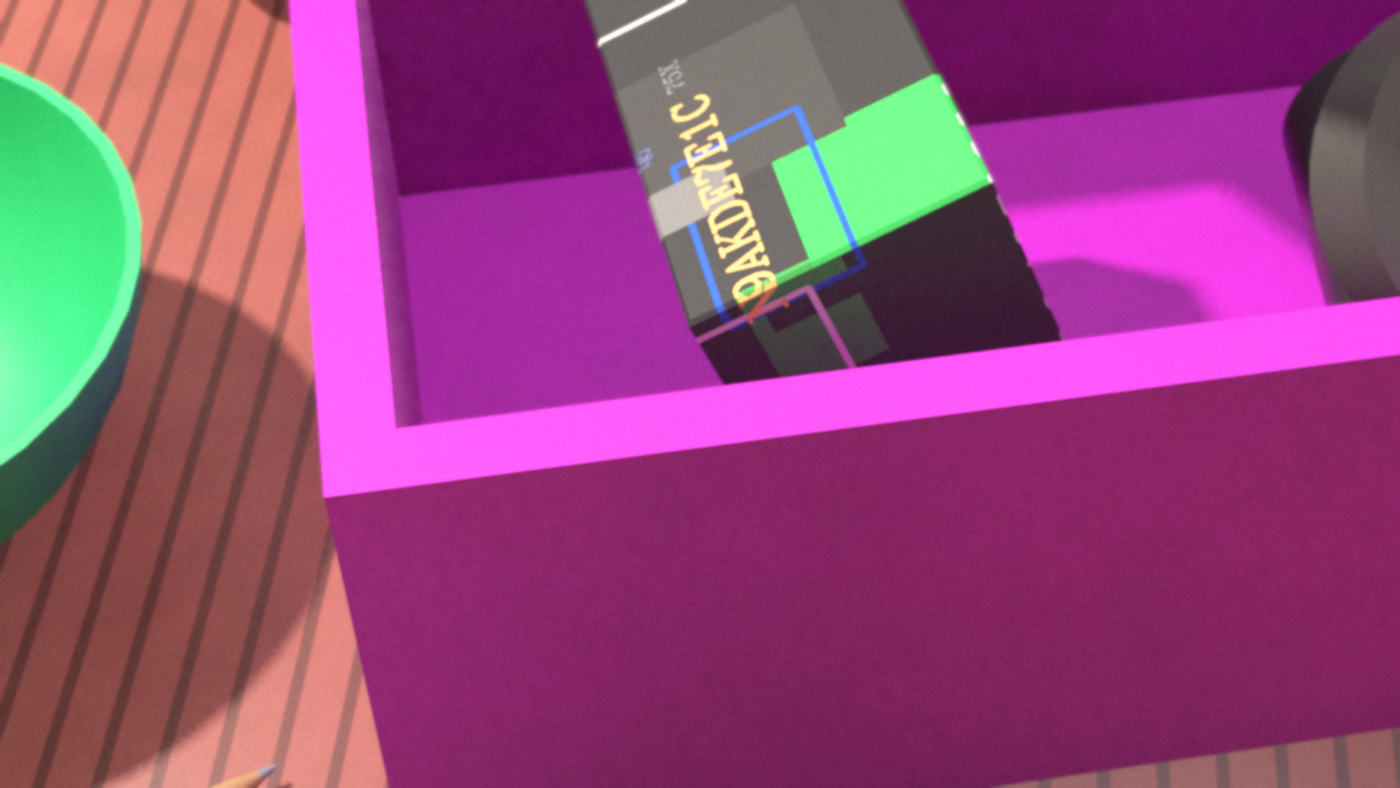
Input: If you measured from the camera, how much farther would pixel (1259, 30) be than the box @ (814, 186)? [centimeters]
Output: 16.4 centimeters farther.
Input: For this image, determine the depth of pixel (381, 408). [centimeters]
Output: 40.5 centimeters from the camera.
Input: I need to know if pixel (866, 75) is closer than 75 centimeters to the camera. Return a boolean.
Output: true
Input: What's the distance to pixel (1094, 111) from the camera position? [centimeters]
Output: About 61.9 centimeters.
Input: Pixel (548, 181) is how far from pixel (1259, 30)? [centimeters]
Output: About 18.0 centimeters.
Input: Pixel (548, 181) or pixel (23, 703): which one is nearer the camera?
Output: Pixel (23, 703), it seems.
